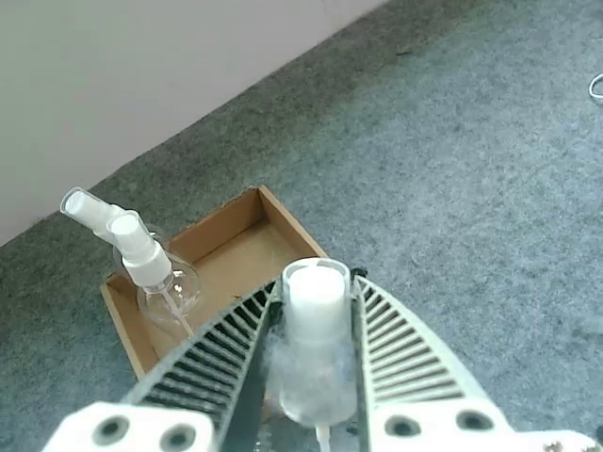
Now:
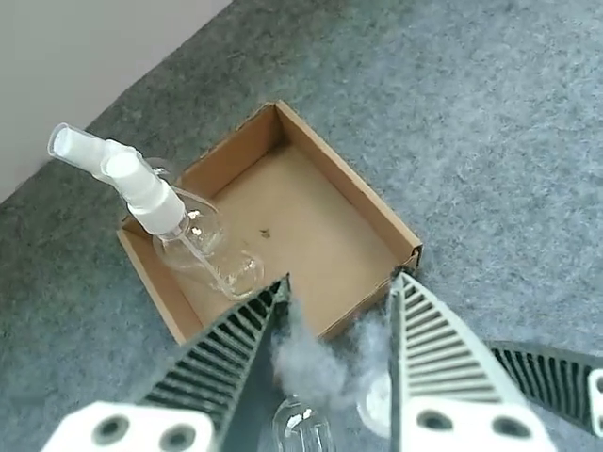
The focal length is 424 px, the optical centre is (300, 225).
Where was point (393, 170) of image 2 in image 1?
[357, 252]
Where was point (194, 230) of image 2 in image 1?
[176, 287]
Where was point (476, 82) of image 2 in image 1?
[429, 185]
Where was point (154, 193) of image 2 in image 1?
[147, 250]
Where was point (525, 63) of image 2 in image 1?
[469, 173]
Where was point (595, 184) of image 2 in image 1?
[527, 276]
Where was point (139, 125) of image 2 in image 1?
[134, 195]
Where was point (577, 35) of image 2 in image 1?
[511, 154]
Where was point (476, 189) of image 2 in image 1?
[427, 273]
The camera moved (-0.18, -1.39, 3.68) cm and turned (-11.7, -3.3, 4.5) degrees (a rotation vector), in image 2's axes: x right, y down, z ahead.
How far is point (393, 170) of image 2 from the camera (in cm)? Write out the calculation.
Match in image 1: (357, 252)
Lens distortion: small
Corrected for the turn = (357, 252) rotated by (11.7, 3.3, -4.5) degrees = (381, 159)
Disparity in x = 381 - 393 = -12 px
Pixels from centre = 381 - 300 = 81 px
Depth = (focal length * move right - pixels from centre * move ahead) / disparity = (424 * (-0.18) - 81 * 3.68) / (-12) = (-76.32 - 298.08) / (-12) = -374.4 / (-12) = 31.2 cm
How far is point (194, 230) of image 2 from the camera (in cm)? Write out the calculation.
Match in image 1: (176, 287)
Lens distortion: small
Corrected for the turn = (176, 287) rotated by (11.7, 3.3, -4.5) degrees = (205, 208)
Disparity in y = 208 - 230 = -22 px
Pixels from centre = 208 - 225 = -17 px
Depth = (focal length * move down - pixels from centre * move ahead) / disparity = (424 * (-1.39) - (-17) * 3.68) / (-22) = (-589.36 - (-62.56)) / (-22) = -526.8 / (-22) = 23.9 cm
